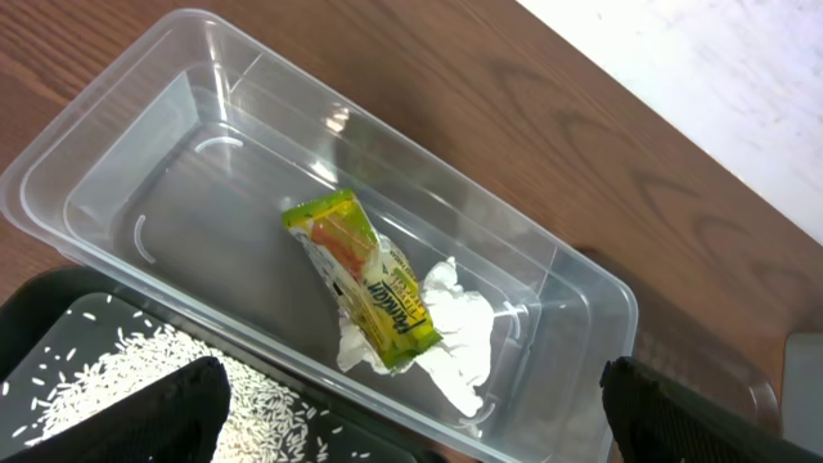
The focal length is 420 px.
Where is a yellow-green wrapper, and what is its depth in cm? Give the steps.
Location: (364, 279)
Endpoints: (318, 198), (416, 355)
Span in the image = √((416 - 318)² + (355 - 198)²) = 185 px
Physical span ≈ 12.9 cm
Distance from the camera = focal length × physical span / span in the image = 420 × 12.9 / 185 = 29.3 cm
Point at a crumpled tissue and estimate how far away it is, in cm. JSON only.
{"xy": [457, 341], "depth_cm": 29.6}
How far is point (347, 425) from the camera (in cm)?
28.4
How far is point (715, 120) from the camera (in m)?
0.47
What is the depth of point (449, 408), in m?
0.31
